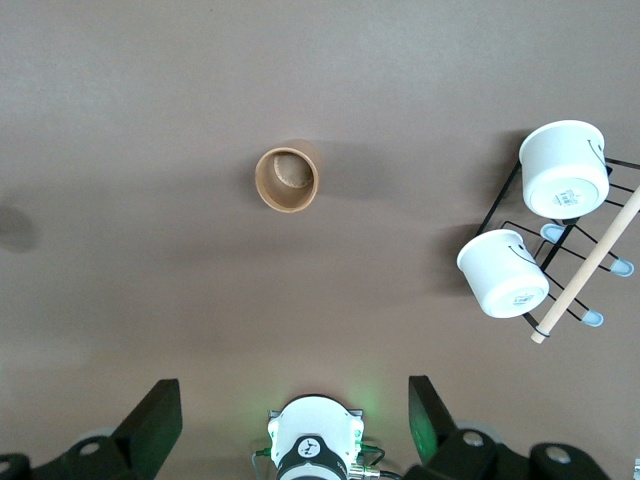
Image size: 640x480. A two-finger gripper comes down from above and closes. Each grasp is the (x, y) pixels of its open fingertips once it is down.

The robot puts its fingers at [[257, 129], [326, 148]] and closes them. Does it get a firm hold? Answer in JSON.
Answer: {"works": false, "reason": "slips"}

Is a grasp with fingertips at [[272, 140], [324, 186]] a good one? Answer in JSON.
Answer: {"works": true}

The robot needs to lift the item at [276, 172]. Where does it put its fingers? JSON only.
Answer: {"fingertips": [[267, 161], [324, 176]]}

